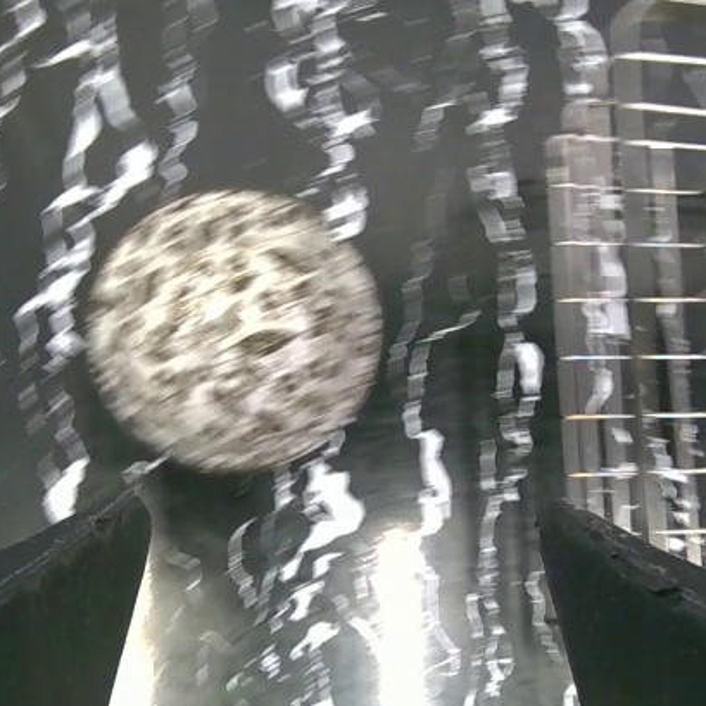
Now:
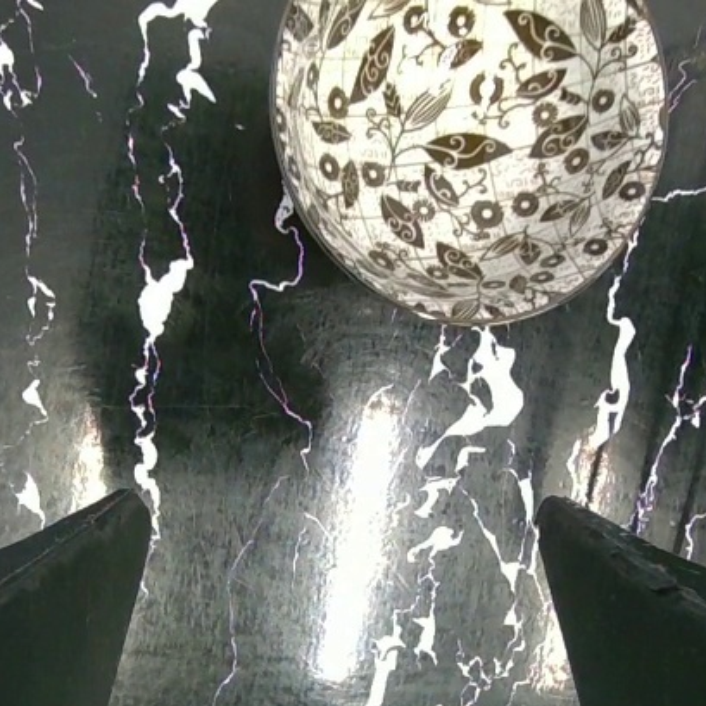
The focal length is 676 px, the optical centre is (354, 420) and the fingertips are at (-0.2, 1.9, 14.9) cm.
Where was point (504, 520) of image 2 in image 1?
[369, 608]
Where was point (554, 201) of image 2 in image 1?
[334, 363]
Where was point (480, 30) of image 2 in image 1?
[254, 264]
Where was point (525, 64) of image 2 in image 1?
[292, 278]
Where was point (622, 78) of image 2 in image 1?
[351, 276]
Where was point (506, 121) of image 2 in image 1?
[291, 316]
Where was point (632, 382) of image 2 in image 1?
[450, 477]
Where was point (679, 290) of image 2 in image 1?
[464, 401]
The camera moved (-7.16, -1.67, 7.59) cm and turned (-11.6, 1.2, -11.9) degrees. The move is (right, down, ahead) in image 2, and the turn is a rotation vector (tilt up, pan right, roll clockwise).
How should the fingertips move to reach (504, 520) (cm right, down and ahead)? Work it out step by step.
In image 1: (369, 608)
Lens distortion: small
Corrected for the turn = (369, 608) rotated by (11.6, -1.2, 11.9) degrees = (331, 465)
Shift in x = 331 - 504 = -173 px
Pixels from centre = 331 - 354 = -23 px
Depth = (focal length × move right - pixels from centre × move ahead) / shift = (676 × (-7.16) - (-23) × 7.59) / (-173) = (-4840.16 - (-174.57)) / (-173) = -4665.59 / (-173) = 27.0 cm
Right of the camera = (x - centre x) × depth / focal length = (504 - 354) × 27.0 / 676 = 6.0 cm
Down from the camera = (y - centre y) × depth / focal length = (520 - 420) × 27.0 / 676 = 4.0 cm
From the fingertips = (right, down, depth) - fingertips = (6.0, 4.0, 27.0) - (-0.2, 1.9, 14.9) = (6.2, 2.1, 12.1) cm
Between the fingers? no
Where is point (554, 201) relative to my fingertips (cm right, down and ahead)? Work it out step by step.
In image 1: (334, 363)
Lens distortion: small
Corrected for the turn = (334, 363) rotated by (11.6, -1.2, 11.9) degrees = (346, 217)
Shift in x = 346 - 554 = -208 px
Pixels from centre = 346 - 354 = -8 px
Depth = (focal length × move right - pixels from centre × move ahead) / shift = (676 × (-7.16) - (-8) × 7.59) / (-208) = (-4840.16 - (-60.72)) / (-208) = -4779.44 / (-208) = 23.0 cm
Right of the camera = (x - centre x) × depth / focal length = (554 - 354) × 23.0 / 676 = 6.8 cm
Down from the camera = (y - centre y) × depth / focal length = (201 - 420) × 23.0 / 676 = -7.5 cm
From the fingertips = (right, down, depth) - fingertips = (6.8, -7.5, 23.0) - (-0.2, 1.9, 14.9) = (7.0, -9.4, 8.1) cm
Between the fingers? no
